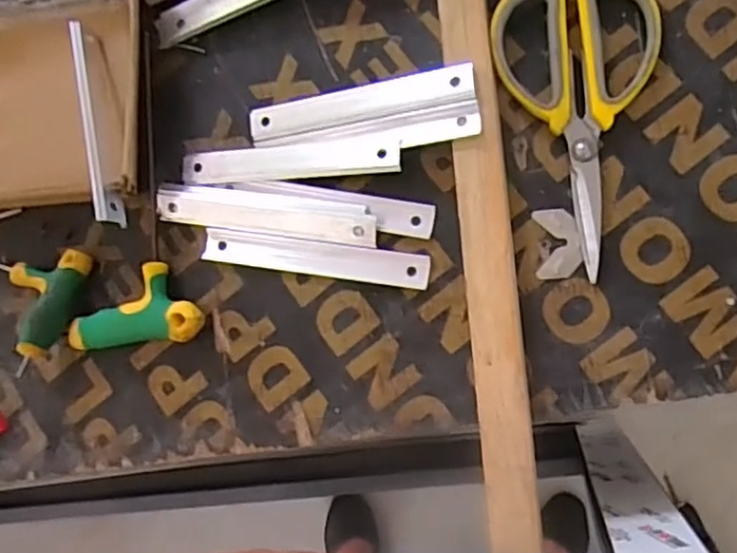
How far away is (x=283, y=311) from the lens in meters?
0.41

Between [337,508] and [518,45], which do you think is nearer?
[518,45]

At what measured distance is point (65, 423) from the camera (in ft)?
1.43

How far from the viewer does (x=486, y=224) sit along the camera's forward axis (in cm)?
36.2

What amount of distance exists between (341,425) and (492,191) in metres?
0.16

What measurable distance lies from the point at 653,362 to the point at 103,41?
1.279 feet

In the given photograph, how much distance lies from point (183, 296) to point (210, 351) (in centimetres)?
3.6

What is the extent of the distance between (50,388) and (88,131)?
162 millimetres

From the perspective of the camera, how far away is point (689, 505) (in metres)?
1.06

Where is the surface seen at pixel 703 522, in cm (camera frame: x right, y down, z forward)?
(53.9, 39.6, 106.7)

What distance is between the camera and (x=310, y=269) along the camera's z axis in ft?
1.32

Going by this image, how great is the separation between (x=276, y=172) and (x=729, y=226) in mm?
257

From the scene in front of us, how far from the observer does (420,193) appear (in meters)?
0.39

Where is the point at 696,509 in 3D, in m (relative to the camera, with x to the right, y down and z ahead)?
(0.528, 0.376, 1.068)

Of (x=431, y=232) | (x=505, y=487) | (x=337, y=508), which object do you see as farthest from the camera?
(x=337, y=508)

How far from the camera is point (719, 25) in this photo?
1.179 feet

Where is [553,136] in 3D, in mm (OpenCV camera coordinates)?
(103, -78, 375)

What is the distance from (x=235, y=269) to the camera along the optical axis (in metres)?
0.42

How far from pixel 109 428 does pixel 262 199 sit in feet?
0.55

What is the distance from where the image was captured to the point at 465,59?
0.38m

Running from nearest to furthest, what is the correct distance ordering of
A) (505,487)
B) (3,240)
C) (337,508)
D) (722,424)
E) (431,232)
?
(505,487), (431,232), (3,240), (722,424), (337,508)

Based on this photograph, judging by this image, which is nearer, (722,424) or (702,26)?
(702,26)
